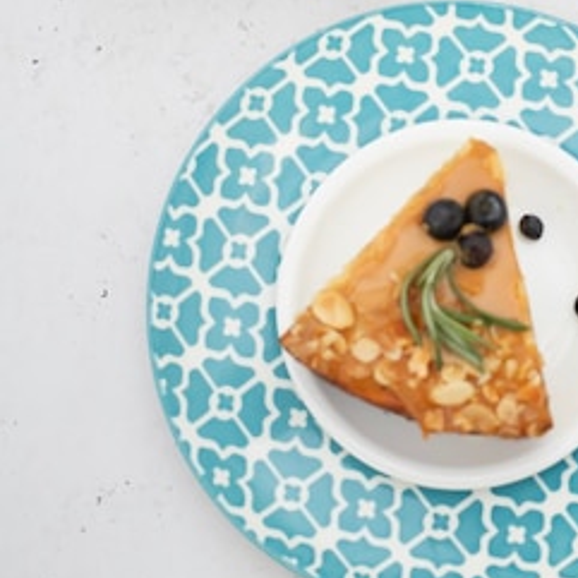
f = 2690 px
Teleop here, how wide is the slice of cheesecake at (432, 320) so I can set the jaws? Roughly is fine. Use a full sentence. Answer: To grasp the slice of cheesecake at (432, 320), the gripper must open about 10 cm.
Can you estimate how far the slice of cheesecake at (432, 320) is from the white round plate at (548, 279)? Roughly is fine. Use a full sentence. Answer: The slice of cheesecake at (432, 320) lies at a distance from the white round plate at (548, 279) of about 8 cm.
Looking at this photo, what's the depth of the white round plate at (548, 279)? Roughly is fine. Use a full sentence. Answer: The estimated depth of the white round plate at (548, 279) from the camera is 113 cm.
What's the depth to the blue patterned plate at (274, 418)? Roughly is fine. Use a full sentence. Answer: From the lens, the blue patterned plate at (274, 418) is about 112 cm away.
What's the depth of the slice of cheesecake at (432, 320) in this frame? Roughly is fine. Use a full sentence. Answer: The slice of cheesecake at (432, 320) is at a depth of 106 cm.
